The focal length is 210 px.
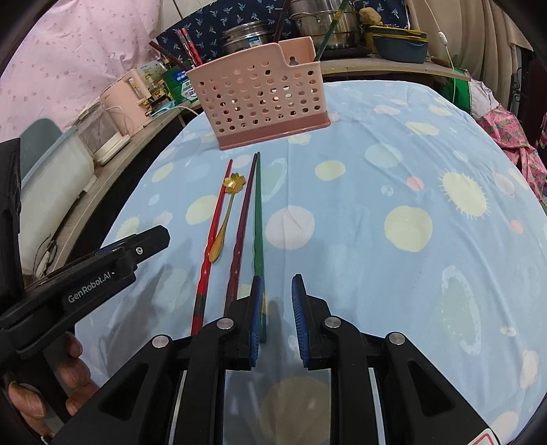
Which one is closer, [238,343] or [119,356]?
[238,343]

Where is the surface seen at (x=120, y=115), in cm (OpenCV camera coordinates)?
(-56.2, -41.6, 53.1)

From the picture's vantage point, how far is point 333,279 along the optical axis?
14.9 cm

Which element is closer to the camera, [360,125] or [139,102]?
[360,125]

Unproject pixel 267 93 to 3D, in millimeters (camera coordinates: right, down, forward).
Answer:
(-10, -188, 249)

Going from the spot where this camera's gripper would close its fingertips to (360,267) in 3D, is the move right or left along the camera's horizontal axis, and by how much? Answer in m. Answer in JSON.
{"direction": "right", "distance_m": 0.063}

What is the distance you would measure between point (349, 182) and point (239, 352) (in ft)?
0.617

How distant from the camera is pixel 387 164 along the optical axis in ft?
0.668

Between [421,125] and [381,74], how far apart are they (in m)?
0.450

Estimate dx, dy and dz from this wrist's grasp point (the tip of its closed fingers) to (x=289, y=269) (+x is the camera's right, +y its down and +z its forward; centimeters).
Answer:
(1.0, -0.5, 3.5)

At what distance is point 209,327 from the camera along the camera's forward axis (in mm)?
74

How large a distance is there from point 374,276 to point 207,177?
0.246 meters

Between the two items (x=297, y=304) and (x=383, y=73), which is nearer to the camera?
(x=297, y=304)

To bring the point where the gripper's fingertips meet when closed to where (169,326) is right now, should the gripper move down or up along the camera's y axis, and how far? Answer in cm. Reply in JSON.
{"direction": "down", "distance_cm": 4.9}

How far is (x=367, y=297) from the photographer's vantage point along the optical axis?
134mm

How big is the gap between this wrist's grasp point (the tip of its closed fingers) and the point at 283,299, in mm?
26

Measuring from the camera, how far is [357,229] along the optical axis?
6.67 inches

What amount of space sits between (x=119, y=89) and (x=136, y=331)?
2.651ft

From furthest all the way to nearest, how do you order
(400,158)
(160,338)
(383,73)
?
(383,73) → (400,158) → (160,338)

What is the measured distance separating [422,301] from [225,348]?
0.434 feet

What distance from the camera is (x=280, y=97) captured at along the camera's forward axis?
25.5 cm

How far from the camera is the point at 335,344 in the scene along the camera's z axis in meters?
0.068

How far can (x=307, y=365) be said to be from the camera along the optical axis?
2.54 inches

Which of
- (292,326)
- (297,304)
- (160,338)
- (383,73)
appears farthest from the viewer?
(383,73)

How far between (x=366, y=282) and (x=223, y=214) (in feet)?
0.522

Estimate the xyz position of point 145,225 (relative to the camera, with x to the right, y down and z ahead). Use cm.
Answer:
(-18.3, -0.7, 26.2)

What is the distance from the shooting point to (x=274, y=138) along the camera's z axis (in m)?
0.299
